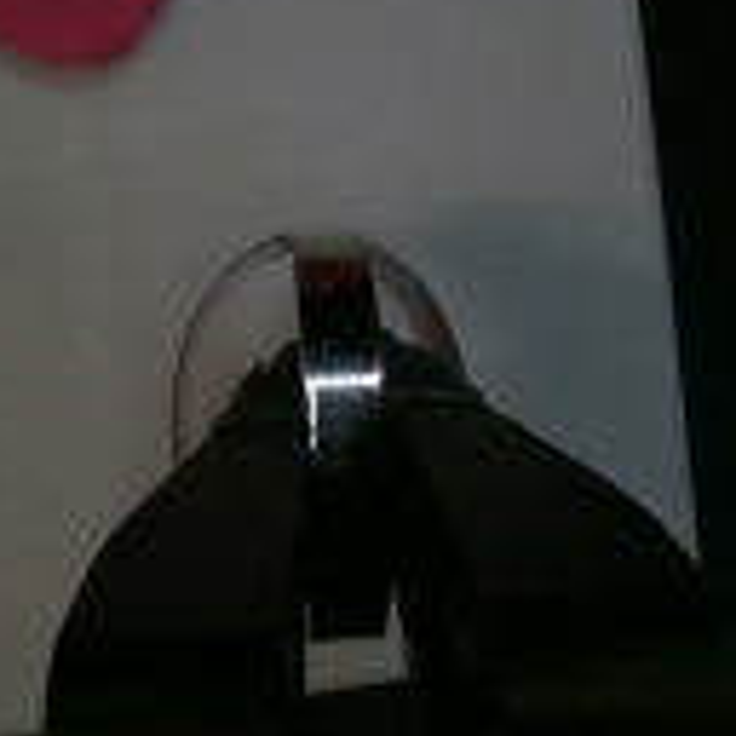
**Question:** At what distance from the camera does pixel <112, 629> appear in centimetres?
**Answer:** Around 7.6 cm

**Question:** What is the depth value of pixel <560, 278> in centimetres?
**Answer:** Around 23.5 cm

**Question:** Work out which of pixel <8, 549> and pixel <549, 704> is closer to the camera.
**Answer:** Pixel <549, 704>

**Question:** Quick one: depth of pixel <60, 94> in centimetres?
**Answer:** Around 22.2 cm

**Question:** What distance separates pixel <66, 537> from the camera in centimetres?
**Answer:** Around 22.5 cm

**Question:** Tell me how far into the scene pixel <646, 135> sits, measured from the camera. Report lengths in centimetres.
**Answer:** Around 23.9 cm

